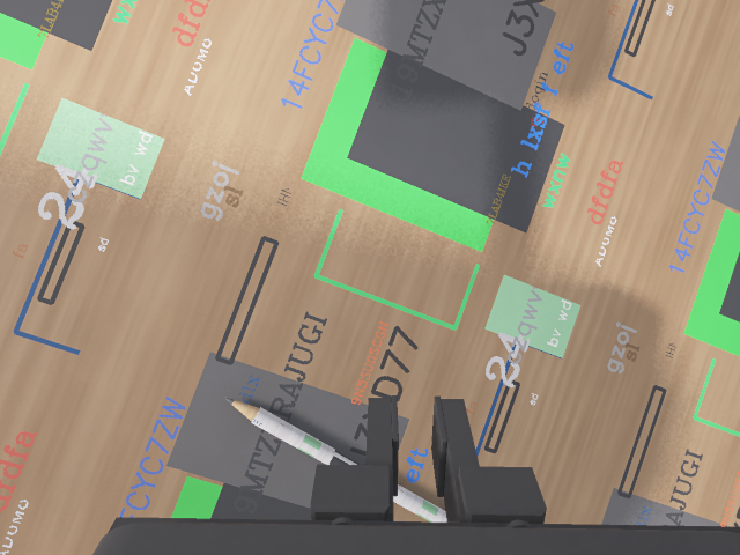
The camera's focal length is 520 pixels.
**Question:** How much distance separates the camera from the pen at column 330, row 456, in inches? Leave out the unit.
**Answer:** 8.8

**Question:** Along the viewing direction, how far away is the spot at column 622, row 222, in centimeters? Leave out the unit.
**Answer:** 25.6

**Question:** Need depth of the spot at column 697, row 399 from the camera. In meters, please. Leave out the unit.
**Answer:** 0.264

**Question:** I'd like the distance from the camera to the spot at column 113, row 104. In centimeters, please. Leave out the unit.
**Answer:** 21.5

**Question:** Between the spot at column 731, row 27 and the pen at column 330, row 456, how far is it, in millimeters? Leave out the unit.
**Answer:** 291

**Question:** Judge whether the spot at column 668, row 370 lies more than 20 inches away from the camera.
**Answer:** nope

